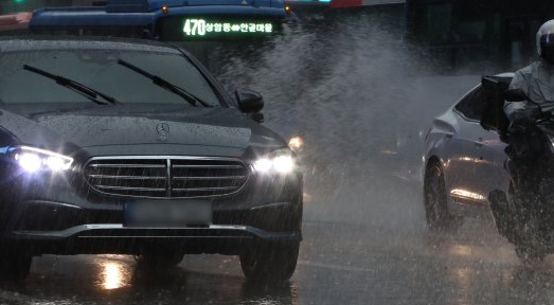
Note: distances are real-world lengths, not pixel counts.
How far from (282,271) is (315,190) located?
12866 mm

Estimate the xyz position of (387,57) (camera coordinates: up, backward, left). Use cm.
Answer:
(148, -2757, -172)

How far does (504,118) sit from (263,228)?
3.29 meters

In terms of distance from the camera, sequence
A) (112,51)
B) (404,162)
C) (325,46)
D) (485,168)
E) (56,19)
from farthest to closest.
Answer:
(56,19)
(325,46)
(404,162)
(485,168)
(112,51)

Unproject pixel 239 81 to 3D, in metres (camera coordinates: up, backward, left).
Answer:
(1.13, -27.83, 0.59)

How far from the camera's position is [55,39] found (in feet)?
39.2

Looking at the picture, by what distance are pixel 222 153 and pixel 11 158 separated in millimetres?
1223

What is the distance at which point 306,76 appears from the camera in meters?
27.4

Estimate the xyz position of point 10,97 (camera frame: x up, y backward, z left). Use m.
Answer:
(0.35, -11.17, 1.69)

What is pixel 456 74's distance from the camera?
24414 millimetres

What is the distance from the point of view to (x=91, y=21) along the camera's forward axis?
105 ft

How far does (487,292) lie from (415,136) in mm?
12608

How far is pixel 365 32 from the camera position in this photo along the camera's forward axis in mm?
29195

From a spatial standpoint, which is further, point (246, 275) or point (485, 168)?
point (485, 168)

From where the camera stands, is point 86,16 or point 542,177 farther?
point 86,16

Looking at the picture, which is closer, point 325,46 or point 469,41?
point 469,41

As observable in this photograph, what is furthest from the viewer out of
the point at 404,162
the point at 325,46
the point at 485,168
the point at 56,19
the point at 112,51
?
the point at 56,19

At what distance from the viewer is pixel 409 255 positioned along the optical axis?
526 inches

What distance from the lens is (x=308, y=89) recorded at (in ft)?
88.8

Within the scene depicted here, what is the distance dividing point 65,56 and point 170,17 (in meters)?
16.1

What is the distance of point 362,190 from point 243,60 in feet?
15.8

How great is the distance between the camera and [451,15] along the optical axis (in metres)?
24.6

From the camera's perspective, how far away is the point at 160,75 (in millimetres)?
11697
